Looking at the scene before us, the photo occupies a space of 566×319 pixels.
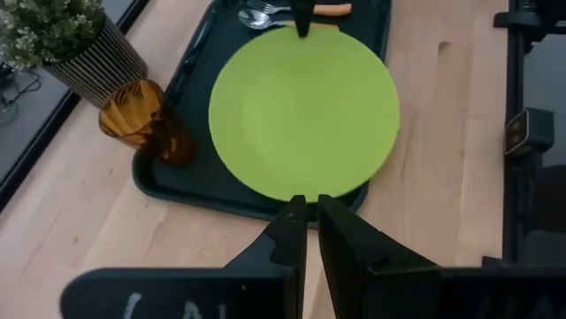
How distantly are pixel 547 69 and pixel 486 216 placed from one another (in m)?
0.257

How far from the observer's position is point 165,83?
0.552 meters

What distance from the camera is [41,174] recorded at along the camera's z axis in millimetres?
498

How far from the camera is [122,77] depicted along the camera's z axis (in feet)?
1.673

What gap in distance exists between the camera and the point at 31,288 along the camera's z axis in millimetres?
407

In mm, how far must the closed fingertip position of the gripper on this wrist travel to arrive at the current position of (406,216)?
276

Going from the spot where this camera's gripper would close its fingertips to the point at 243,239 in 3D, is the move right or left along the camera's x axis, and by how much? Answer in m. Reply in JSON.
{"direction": "left", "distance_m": 0.066}

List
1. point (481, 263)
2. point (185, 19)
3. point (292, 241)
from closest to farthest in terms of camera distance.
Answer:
1. point (292, 241)
2. point (481, 263)
3. point (185, 19)

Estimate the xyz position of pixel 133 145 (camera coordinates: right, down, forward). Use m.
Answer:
(-0.208, -0.023, 0.389)

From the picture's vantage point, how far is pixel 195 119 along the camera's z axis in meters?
0.479

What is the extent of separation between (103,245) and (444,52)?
59.4cm

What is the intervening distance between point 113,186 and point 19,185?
0.193 metres

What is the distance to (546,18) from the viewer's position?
16.82 inches

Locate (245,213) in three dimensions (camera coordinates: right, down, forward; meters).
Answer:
(-0.054, 0.069, 0.387)

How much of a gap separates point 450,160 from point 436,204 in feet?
0.207

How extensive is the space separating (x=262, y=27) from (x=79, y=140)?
40.0 centimetres

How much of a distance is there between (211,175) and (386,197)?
248 millimetres

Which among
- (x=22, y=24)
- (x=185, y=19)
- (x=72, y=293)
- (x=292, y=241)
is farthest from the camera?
(x=185, y=19)

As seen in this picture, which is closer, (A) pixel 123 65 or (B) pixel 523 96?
(B) pixel 523 96

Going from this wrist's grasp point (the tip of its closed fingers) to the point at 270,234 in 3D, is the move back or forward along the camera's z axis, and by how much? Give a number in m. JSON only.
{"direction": "back", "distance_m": 0.037}

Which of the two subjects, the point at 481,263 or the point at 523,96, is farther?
the point at 523,96

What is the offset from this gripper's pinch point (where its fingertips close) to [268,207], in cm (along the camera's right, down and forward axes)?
(-3.3, 4.2, 28.0)

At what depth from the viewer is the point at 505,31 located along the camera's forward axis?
0.441 metres

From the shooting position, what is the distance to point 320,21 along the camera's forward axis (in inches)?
20.02

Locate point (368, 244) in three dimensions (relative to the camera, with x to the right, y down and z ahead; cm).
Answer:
(2.0, 1.9, 6.8)

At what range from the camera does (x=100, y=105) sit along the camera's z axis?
1.757 feet
